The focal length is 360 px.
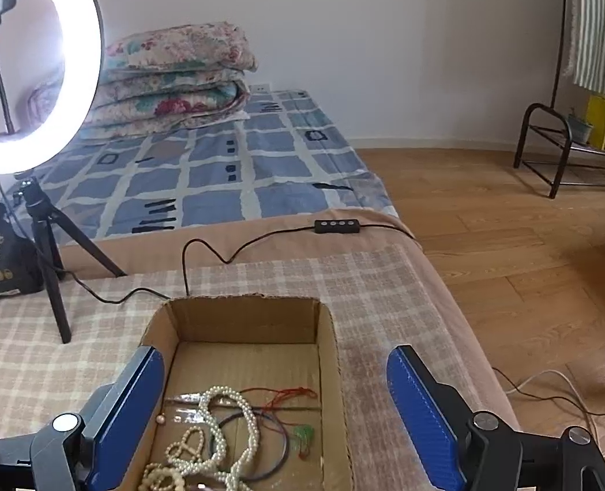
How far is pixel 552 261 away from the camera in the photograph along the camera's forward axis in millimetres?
994

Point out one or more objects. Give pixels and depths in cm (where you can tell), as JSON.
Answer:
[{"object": "shallow cardboard box", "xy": [326, 335], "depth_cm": 32.4}, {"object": "white pearl necklace", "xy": [240, 426]}, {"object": "tripod", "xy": [45, 240], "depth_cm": 34.2}]

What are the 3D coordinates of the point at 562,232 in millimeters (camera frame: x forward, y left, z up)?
(1130, -1029, 59)

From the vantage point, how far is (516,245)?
1.07 metres

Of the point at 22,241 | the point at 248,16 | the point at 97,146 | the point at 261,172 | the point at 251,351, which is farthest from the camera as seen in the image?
the point at 248,16

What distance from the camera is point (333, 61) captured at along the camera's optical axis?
4.613 feet

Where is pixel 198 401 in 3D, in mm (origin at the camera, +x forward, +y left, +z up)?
(305, 98, -149)

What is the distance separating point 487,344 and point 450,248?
0.38 meters

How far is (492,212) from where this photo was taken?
1234 millimetres

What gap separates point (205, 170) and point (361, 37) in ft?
3.46

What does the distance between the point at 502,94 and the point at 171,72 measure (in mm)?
1617

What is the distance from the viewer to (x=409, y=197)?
1.32 metres

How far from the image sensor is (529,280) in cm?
92.2

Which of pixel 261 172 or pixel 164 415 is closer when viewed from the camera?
pixel 164 415

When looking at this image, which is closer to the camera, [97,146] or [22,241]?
[22,241]

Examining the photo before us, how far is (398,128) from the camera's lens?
163.9 cm

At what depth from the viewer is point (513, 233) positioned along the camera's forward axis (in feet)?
3.67

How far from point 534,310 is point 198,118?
114.1 centimetres
